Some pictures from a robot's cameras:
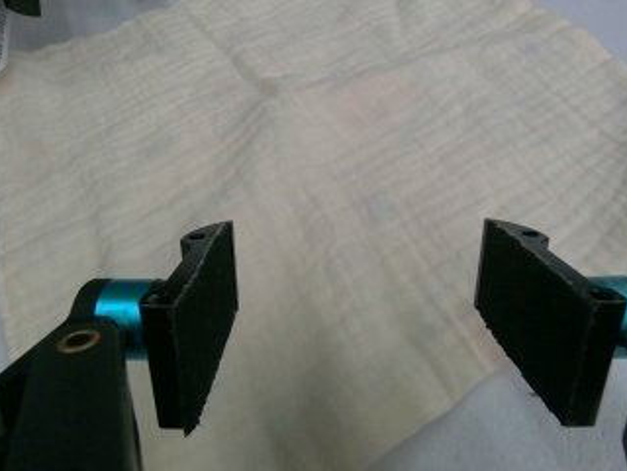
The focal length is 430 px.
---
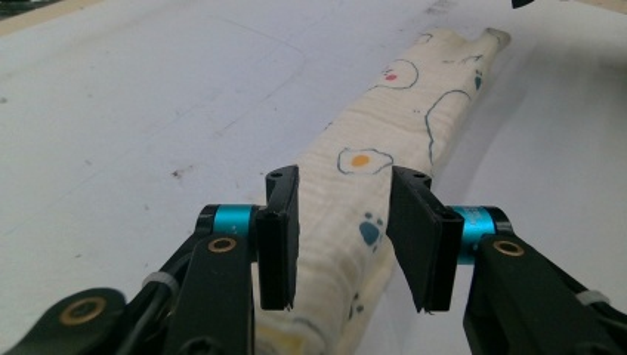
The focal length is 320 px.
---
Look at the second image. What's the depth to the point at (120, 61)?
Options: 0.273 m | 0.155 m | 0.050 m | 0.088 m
0.273 m
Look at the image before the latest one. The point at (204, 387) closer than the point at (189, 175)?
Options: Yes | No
Yes
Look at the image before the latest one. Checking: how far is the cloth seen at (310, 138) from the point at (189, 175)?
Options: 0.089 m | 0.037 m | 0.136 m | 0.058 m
0.058 m
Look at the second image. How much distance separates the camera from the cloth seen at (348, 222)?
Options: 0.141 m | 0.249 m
0.141 m
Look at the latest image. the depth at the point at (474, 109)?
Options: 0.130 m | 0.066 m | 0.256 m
0.256 m
